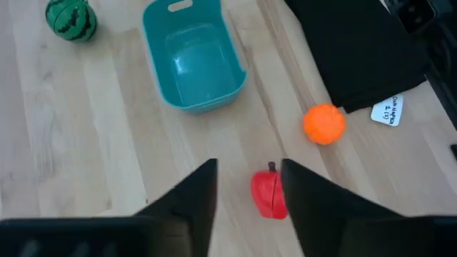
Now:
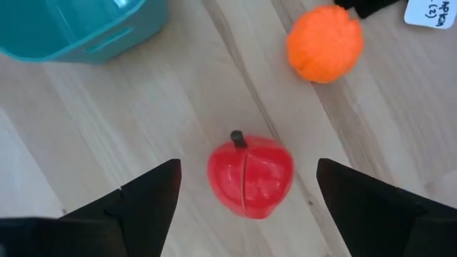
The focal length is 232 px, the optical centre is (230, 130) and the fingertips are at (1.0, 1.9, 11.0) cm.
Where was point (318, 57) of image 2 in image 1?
[320, 129]
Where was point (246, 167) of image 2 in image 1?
[276, 183]
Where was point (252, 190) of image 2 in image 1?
[277, 198]
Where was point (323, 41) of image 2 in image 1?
[323, 121]
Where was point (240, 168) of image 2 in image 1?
[272, 183]
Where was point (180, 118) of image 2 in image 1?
[234, 154]
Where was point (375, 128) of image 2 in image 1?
[354, 178]
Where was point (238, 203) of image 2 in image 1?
[268, 204]
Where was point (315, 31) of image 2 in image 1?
[319, 115]
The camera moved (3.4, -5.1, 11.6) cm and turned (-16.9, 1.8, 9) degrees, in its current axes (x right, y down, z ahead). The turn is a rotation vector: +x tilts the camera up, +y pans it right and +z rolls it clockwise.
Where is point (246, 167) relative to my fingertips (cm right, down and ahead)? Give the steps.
Same point in image 1: (276, 183)
Lens distortion: small
With the camera's turn undone = (276, 183) rotated by (16.9, -1.8, -9) degrees = (270, 107)
Parallax in y = 107 - 167 = -60 px
Pixels from centre = 107 - 130 = -23 px
Depth = (focal length * move down - pixels from centre * move ahead) / parallax = (232 * (-5.1) - (-23) * 11.6) / (-60) = (-1183.2 - (-266.8)) / (-60) = -916.4 / (-60) = 15.3 cm
Right of the camera = (x - centre x) * depth / focal length = (246 - 230) * 15.3 / 232 = 1.1 cm
Down from the camera = (y - centre y) * depth / focal length = (167 - 130) * 15.3 / 232 = 2.4 cm
Offset = (right, down, depth) - fingertips = (1.1, 2.4, 15.3) - (1.0, 1.9, 11.0) = (0.1, 0.5, 4.3) cm
Between the fingers? no
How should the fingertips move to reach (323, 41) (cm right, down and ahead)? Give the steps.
Same point in image 1: (323, 121)
Lens distortion: small
With the camera's turn undone = (323, 121) rotated by (16.9, -1.8, -9) degrees = (312, 35)
Parallax in x = 312 - 323 = -11 px
Pixels from centre = 312 - 230 = 82 px
Depth = (focal length * move right - pixels from centre * move ahead) / parallax = (232 * 3.4 - 82 * 11.6) / (-11) = (788.8 - 951.2) / (-11) = -162.4 / (-11) = 14.8 cm
Right of the camera = (x - centre x) * depth / focal length = (323 - 230) * 14.8 / 232 = 5.9 cm
Down from the camera = (y - centre y) * depth / focal length = (41 - 130) * 14.8 / 232 = -5.7 cm
Offset = (right, down, depth) - fingertips = (5.9, -5.7, 14.8) - (1.0, 1.9, 11.0) = (4.9, -7.6, 3.8) cm
Between the fingers? no
